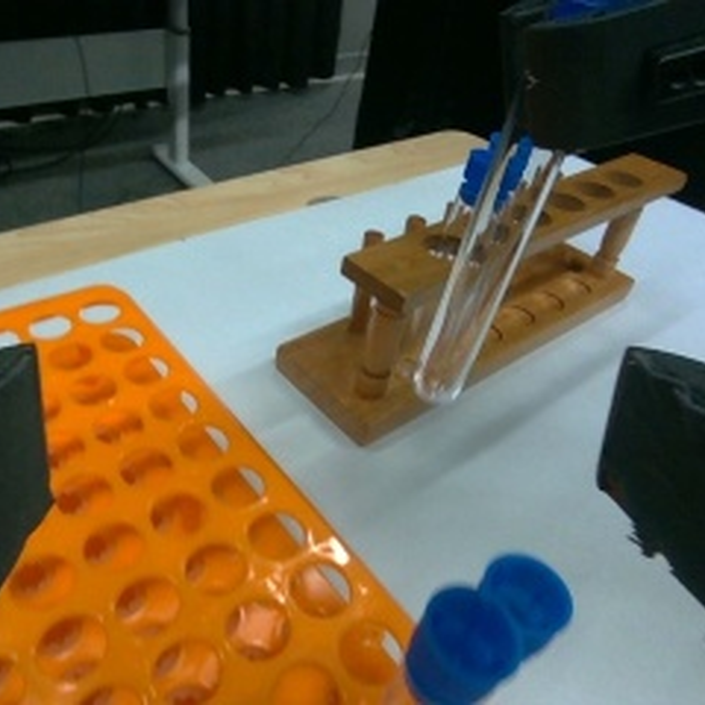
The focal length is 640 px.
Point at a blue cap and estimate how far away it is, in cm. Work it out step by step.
Pixel: (465, 638)
Edge pixels: (409, 644), (518, 644)
Apparent span = 518 - 409 = 109 px
Physical span ≈ 1.7 cm
Depth = focal length * physical span / apparent span = 640 * 1.7 / 109 = 10.0 cm
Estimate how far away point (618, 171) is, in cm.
35.8
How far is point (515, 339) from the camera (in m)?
0.348
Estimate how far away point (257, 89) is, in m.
2.530
